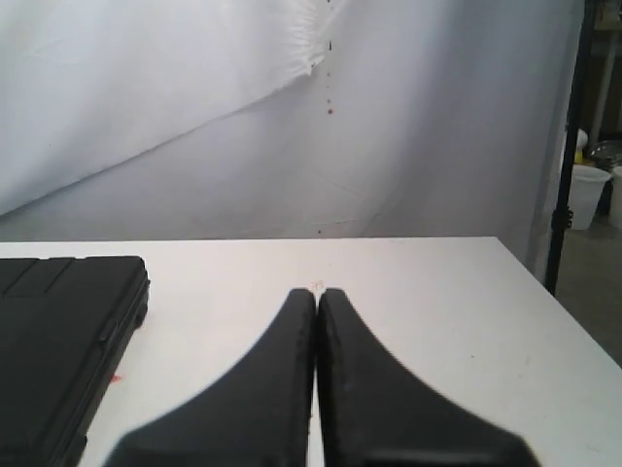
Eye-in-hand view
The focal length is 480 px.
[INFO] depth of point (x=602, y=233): 263 cm
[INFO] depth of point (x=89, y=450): 36 cm
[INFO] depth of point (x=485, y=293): 58 cm
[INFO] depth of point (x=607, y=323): 184 cm
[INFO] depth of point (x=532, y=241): 108 cm
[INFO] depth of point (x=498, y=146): 98 cm
